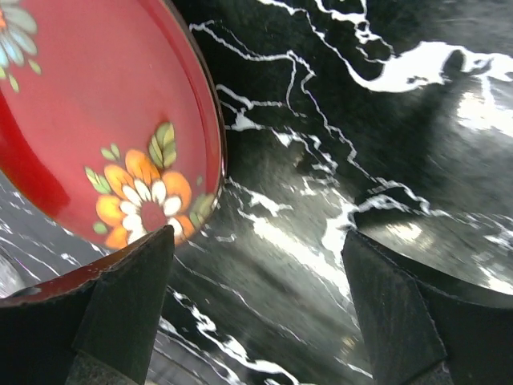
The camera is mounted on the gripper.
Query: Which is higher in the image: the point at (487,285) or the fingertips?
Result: the fingertips
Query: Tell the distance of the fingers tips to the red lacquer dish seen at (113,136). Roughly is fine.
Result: 9 cm
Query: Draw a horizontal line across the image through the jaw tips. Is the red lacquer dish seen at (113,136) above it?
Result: yes
